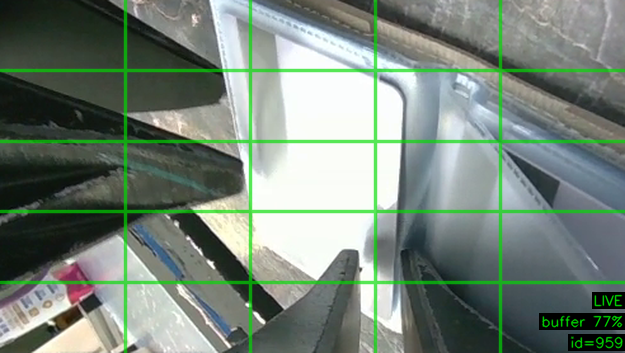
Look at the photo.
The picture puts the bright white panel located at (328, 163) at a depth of 14.0 cm.
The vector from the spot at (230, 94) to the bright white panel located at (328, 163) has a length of 3.5 cm.
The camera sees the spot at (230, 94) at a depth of 15.5 cm.
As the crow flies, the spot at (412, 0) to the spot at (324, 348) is 6.8 cm.
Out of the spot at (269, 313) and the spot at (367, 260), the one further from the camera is the spot at (269, 313).
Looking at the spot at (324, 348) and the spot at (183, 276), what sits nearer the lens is the spot at (324, 348).
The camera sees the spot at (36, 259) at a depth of 15.3 cm.
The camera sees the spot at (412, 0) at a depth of 10.8 cm.
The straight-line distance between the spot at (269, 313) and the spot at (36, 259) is 14.5 cm.
